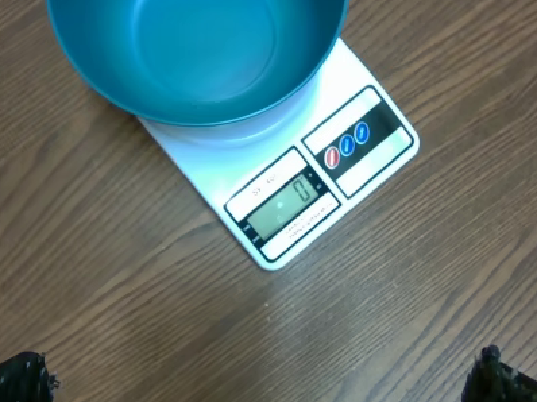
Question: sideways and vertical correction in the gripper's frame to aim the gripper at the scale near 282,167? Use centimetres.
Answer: 1.3 right; 3.0 down

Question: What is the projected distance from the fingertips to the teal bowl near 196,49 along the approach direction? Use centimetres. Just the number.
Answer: 25.0

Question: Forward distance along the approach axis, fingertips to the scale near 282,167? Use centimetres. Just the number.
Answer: 22.9

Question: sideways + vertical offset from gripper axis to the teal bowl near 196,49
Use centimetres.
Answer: 4.7 left; 4.8 up

